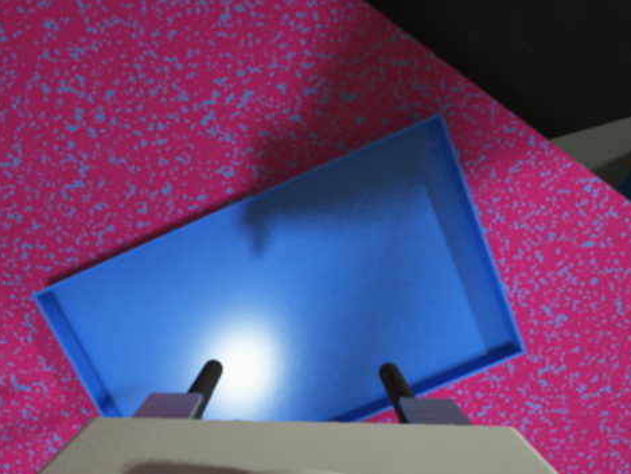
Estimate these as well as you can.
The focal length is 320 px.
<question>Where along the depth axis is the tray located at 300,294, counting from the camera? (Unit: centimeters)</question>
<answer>23.3</answer>
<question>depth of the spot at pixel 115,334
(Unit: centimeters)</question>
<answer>22.3</answer>
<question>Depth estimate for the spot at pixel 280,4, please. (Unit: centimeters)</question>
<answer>22.2</answer>
